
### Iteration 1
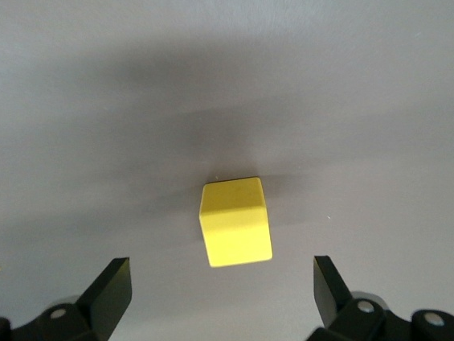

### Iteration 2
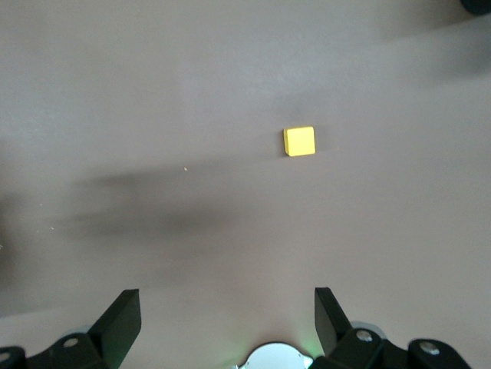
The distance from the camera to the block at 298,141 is 55.0 centimeters.

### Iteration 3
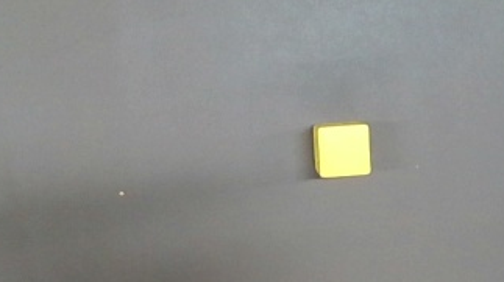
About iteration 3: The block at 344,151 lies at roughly 58.5 centimeters from the camera.
